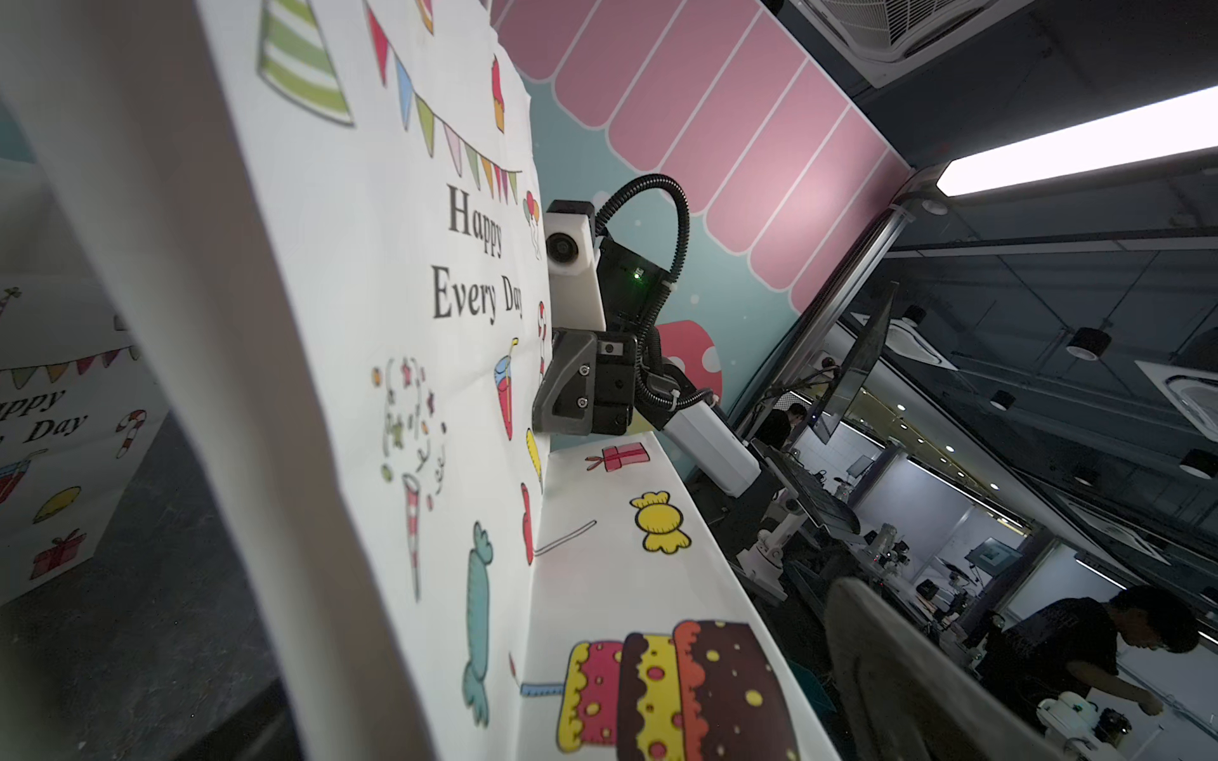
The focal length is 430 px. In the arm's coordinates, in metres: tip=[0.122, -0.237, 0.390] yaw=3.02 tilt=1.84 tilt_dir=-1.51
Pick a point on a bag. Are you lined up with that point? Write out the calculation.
Bag: at (428, 395)
Going straight down, the gripper lands at: (547, 712)
Gap right in the image ≈ -0.057 m
Gap up in the image ≈ -0.003 m
Image right, in the arm's axes = (cos(yaw), sin(yaw)) = (cos(3.02), sin(3.02)) = (-0.993, 0.121)
Image up, in the arm's axes = (-sin(yaw), cos(yaw)) = (-0.121, -0.993)
Move = gap right × image right + gap up × image up = -0.057 × (-0.993, 0.121) + (-0.003) × (-0.121, -0.993) = (0.057, -0.004) m
New position = tip + move = (0.122, -0.237) + (0.057, -0.004) = (0.179, -0.241) m
Length of the move = √(0.057² + (-0.004)²) = 0.057 m
Lined up (within 0.02 m)? 0.057 ≥ 0.02, so no
